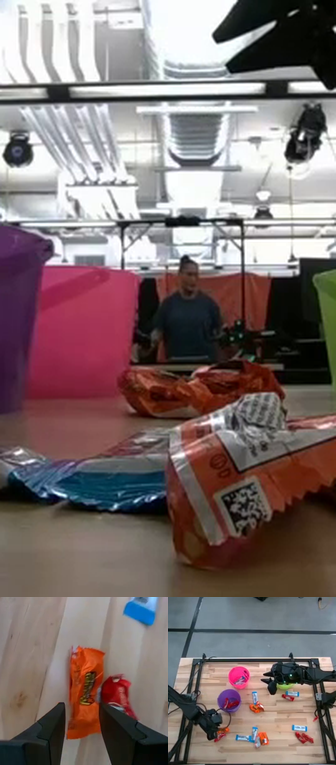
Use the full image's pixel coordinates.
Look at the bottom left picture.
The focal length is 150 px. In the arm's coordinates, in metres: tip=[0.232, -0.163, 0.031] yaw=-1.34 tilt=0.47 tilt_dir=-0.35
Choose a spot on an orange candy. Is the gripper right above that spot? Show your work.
Orange candy: pixel (85, 699)
Where the gripper would land: (76, 706)
Gap right in the picture ≈ 0.008 m
Gap up in the picture ≈ 0.005 m
Picture right, in the arm's axes = (cos(yaw), sin(yaw)) = (cos(-1.34), sin(-1.34)) = (0.229, -0.973)
Picture up, in the arm's axes = (-sin(yaw), cos(yaw)) = (0.973, 0.229)
Move = gap right × picture right + gap up × picture up = 0.008 × (0.229, -0.973) + 0.005 × (0.973, 0.229) = (0.007, -0.007) m
Target = tip + move = (0.232, -0.163) + (0.007, -0.007) = (0.239, -0.170) m
Distance to move = √(0.007² + (-0.007)²) = 0.010 m
Lined up (within 0.02 m)? 0.010 < 0.02, so yes
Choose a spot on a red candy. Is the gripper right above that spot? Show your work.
Red candy: pixel (116, 692)
Where the gripper would land: (76, 706)
Gap right in the picture ≈ 0.036 m
Gap up in the picture ≈ 0.011 m
Picture right, in the arm's axes = (cos(yaw), sin(yaw)) = (cos(-1.34), sin(-1.34)) = (0.229, -0.973)
Picture up, in the arm's axes = (-sin(yaw), cos(yaw)) = (0.973, 0.229)
Move = gap right × picture right + gap up × picture up = 0.036 × (0.229, -0.973) + 0.011 × (0.973, 0.229) = (0.019, -0.033) m
Target = tip + move = (0.232, -0.163) + (0.019, -0.033) = (0.251, -0.196) m
Distance to move = √(0.019² + (-0.033)²) = 0.038 m
Lined up (within 0.02 m)? 0.038 ≥ 0.02, so no
